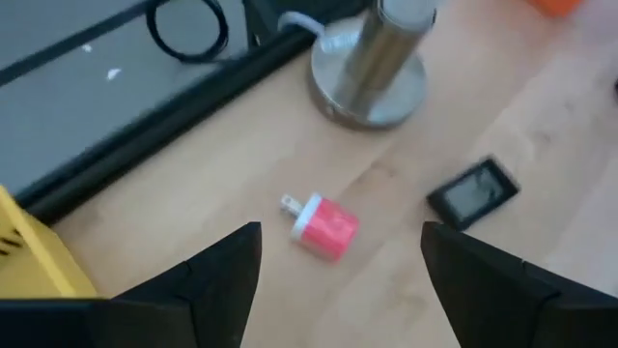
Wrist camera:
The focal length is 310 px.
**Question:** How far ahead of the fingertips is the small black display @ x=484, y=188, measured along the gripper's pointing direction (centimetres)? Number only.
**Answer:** 11.4

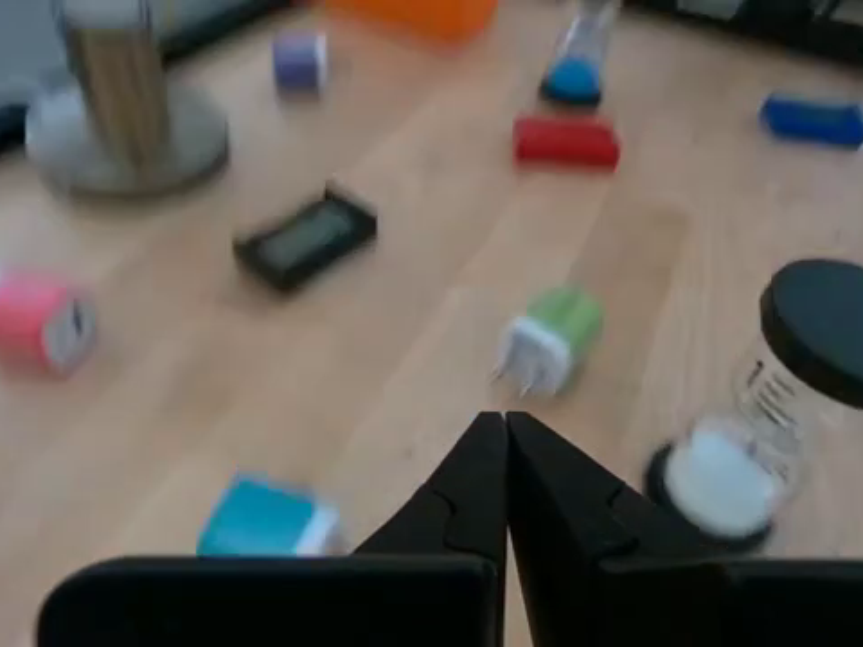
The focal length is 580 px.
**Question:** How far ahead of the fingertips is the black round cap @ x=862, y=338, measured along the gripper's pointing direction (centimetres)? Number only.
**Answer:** 3.0

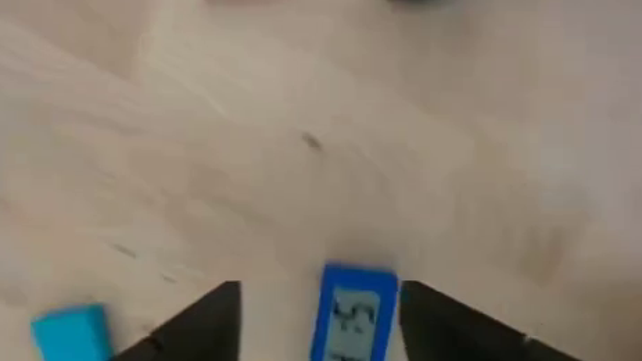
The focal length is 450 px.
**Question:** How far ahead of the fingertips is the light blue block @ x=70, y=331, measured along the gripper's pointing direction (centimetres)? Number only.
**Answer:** 9.9

